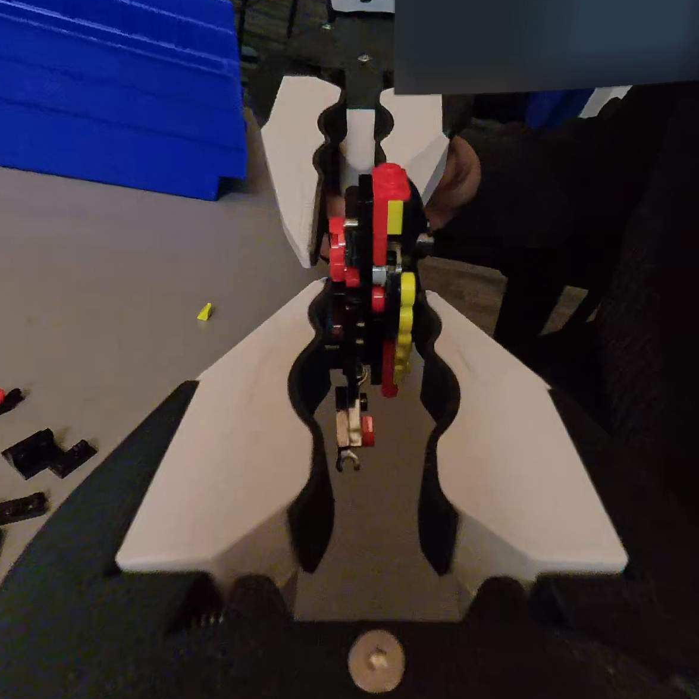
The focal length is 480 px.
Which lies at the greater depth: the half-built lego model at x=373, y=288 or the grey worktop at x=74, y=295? The grey worktop.
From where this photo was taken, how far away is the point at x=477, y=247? 35.0cm.
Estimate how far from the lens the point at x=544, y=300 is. 41.2cm.
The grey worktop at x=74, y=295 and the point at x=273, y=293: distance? 11.4cm.
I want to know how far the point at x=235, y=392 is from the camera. 9.4cm.
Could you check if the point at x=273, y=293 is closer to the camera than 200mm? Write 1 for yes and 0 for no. 0
